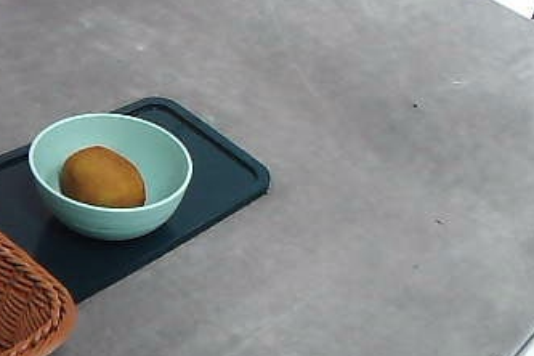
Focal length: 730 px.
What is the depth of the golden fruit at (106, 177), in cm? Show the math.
Actual size ≈ 6.2 cm
Edges: (60, 177), (141, 177)
Size in pixels = 141 - 60 = 81 px
Depth = focal length * actual size / size in pixels = 730 * 6.2 / 81 = 55.9 cm
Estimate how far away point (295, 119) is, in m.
0.752
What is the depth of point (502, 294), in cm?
62.8
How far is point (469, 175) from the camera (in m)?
0.746
